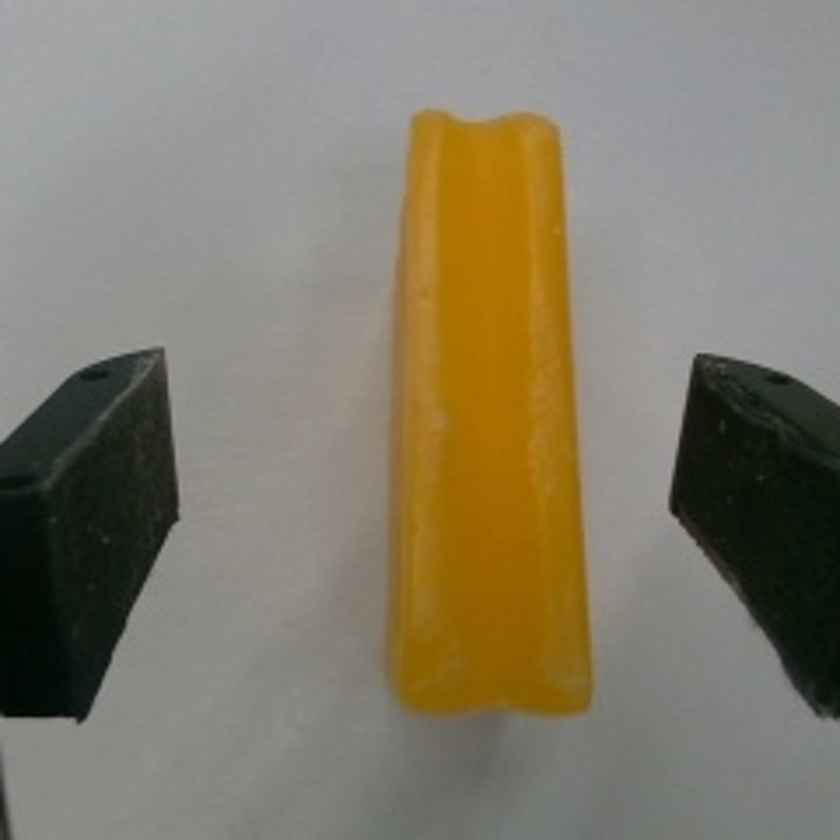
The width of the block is 3.1 cm.
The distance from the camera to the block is 12.5 cm.
